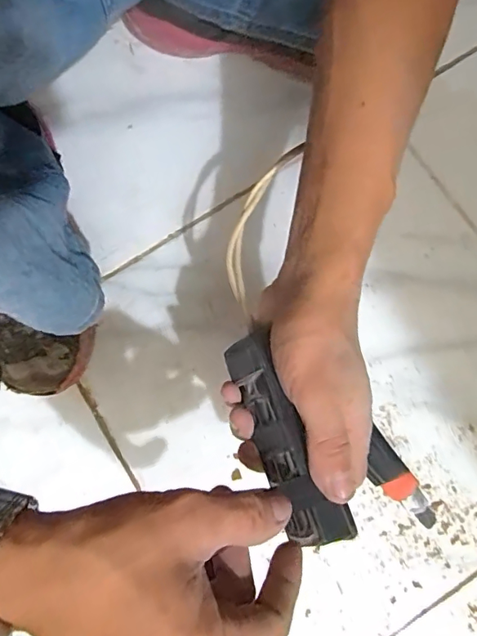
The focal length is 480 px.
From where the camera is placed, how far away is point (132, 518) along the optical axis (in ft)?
0.66

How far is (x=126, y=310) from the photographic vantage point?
0.47 m

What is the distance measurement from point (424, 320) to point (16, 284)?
1.191 ft

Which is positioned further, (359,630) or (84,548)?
(359,630)

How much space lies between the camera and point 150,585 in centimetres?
19.2

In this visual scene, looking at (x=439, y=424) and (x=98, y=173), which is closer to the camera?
(x=439, y=424)

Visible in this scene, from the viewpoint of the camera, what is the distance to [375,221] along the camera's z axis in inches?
11.55

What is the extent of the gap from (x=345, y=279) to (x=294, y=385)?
0.229 ft

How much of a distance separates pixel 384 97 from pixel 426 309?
0.24 meters

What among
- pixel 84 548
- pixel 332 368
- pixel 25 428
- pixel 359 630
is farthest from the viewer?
pixel 25 428

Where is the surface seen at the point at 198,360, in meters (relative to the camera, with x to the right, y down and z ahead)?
(-0.038, 0.041, 0.454)

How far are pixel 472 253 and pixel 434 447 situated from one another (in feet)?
0.63

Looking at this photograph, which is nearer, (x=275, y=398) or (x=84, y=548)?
(x=84, y=548)

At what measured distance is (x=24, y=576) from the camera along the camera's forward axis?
0.19m

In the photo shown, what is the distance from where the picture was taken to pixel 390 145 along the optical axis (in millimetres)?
289

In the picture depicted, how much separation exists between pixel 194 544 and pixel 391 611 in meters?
0.29

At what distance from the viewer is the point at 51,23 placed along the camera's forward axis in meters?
0.35

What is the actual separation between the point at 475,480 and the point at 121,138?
1.572ft

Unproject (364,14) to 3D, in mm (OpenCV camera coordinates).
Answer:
(72, -173, 274)

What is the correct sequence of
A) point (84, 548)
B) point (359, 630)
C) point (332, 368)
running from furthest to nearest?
point (359, 630) > point (332, 368) > point (84, 548)

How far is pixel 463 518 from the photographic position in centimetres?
42.1

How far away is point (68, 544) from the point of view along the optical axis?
191 millimetres

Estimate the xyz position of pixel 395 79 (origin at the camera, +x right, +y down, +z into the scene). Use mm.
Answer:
(92, -140, 282)
